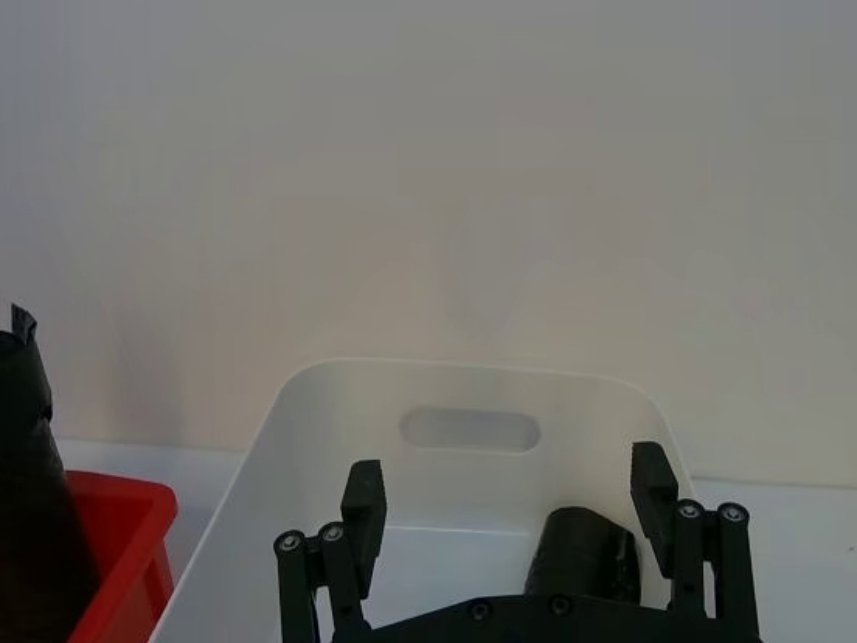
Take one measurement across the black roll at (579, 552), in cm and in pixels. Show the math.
True span ≈ 5.3 cm
Endpoints: (537, 549), (636, 558)
Span in pixels = √((636 - 537)² + (558 - 549)²) = 99 px
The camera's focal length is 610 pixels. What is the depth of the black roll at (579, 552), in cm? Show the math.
Distance from the camera = focal length × true span / span in pixels = 610 × 5.3 / 99 = 32.7 cm
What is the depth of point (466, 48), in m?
0.291
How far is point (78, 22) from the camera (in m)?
0.284
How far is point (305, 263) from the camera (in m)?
0.346
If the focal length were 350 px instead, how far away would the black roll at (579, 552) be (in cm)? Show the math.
Distance from the camera = focal length × true span / span in pixels = 350 × 5.3 / 99 = 18.7 cm
